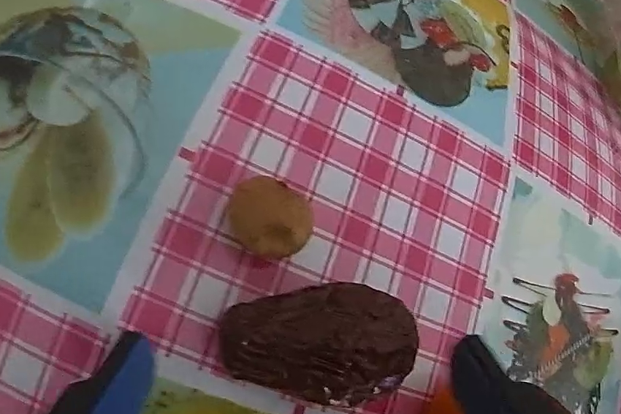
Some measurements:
<question>Is the breadth of the small brown kiwi seen at <272, 221> smaller than 5.9 cm?
A: Yes
B: No</question>
<answer>A</answer>
<question>If I'm looking through this camera, how far away is the small brown kiwi seen at <272, 221>?
A: 12.8 cm
B: 7.6 cm
C: 2.7 cm
D: 4.5 cm</question>
<answer>A</answer>
